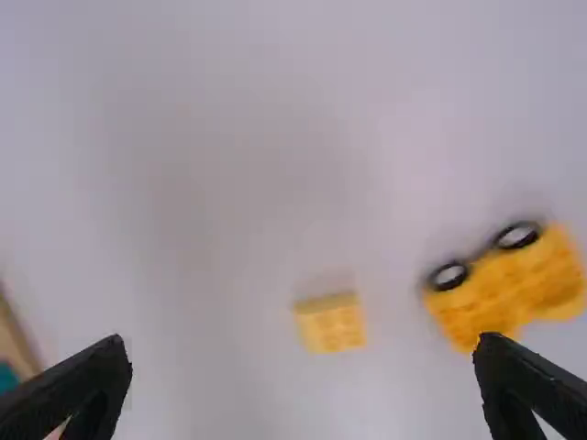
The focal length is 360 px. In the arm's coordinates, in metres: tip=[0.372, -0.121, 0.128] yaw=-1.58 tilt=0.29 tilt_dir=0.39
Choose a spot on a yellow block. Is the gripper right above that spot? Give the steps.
Yellow block: at (328, 320)
Spot straight below the gripper: (328, 232)
Gap right in the picture ≈ 0.002 m
Gap up in the picture ≈ -0.058 m
Picture right, in the arm's axes = (cos(yaw), sin(yaw)) = (cos(-1.58), sin(-1.58)) = (-0.009, -1.000)
Picture up, in the arm's axes = (-sin(yaw), cos(yaw)) = (1.000, -0.009)
Move = gap right × picture right + gap up × picture up = 0.002 × (-0.009, -1.000) + (-0.058) × (1.000, -0.009) = (-0.058, -0.001) m
Target = tip + move = (0.372, -0.121) + (-0.058, -0.001) = (0.314, -0.122) m
Distance to move = √((-0.058)² + (-0.001)²) = 0.058 m
Lined up (within 0.02 m)? 0.058 ≥ 0.02, so no
